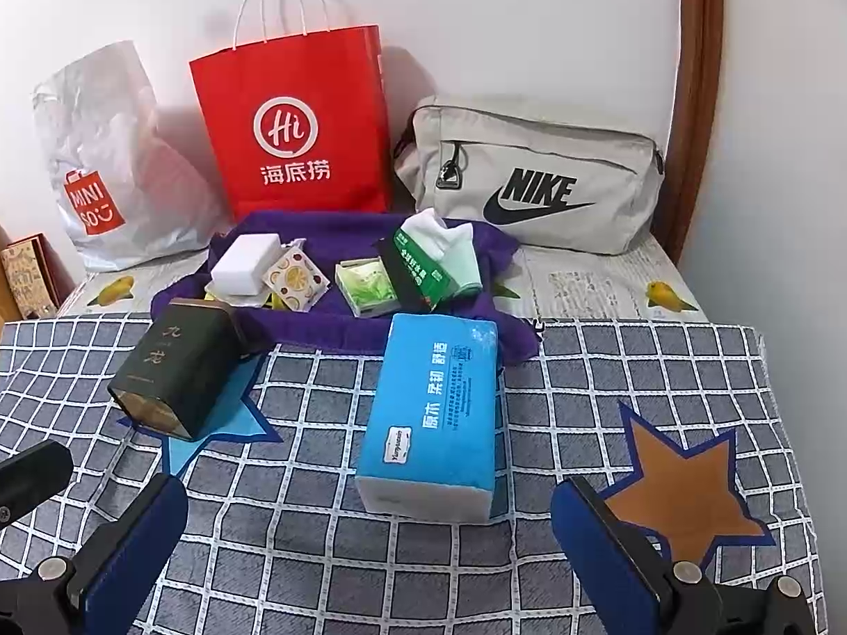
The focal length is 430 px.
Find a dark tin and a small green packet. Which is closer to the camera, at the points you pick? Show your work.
Dark tin: at (173, 364), depth ≈ 33.6 cm
Small green packet: at (366, 286), depth ≈ 44.0 cm
Compare the depths: 33.6 < 44.0
Closer: dark tin
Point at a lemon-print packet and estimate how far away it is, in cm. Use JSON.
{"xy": [295, 278], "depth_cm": 44.9}
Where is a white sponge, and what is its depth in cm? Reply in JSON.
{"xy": [245, 256], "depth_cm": 43.1}
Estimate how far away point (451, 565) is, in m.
0.261
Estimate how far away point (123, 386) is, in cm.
32.5
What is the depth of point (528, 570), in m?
0.239
